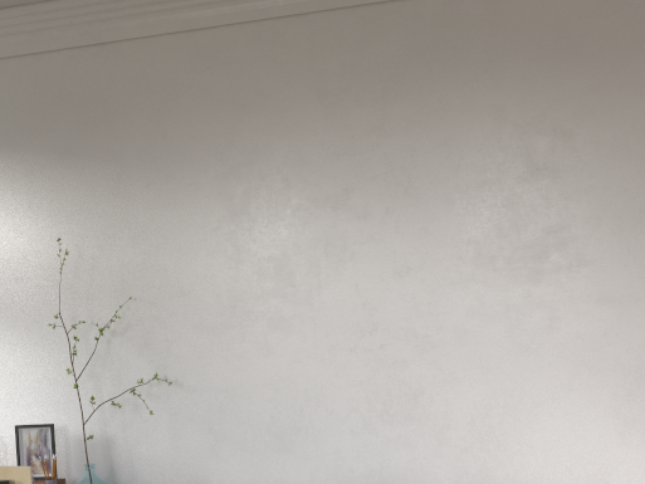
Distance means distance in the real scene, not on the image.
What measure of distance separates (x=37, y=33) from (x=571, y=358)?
4149 mm

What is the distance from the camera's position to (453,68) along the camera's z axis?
7.01m

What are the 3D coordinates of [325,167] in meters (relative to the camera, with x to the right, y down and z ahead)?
(0.01, -0.47, 7.16)

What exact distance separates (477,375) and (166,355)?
6.68 ft

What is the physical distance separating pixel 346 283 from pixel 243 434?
1.19 meters

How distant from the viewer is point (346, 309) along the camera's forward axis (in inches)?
278

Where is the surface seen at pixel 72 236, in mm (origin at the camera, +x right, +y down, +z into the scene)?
(-1706, -35, 7532)

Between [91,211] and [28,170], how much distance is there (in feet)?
1.84

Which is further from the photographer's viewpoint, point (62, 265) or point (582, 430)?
point (62, 265)

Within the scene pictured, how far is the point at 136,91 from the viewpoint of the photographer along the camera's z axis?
7.48m

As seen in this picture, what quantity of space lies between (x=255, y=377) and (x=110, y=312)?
3.65 ft

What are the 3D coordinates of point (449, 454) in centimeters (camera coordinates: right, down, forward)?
(78, 131, 687)

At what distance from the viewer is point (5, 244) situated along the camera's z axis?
7.65 meters

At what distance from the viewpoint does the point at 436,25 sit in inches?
277

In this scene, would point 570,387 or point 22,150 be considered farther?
point 22,150

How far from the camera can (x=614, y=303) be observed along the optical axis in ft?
22.0

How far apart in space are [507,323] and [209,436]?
206 centimetres

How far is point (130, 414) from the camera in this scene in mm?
7365

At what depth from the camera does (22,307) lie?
7591 mm

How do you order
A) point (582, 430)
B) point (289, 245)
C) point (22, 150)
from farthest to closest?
point (22, 150) → point (289, 245) → point (582, 430)

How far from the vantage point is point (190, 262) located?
7326 mm

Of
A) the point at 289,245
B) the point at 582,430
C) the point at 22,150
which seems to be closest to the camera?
the point at 582,430

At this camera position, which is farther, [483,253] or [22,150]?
[22,150]
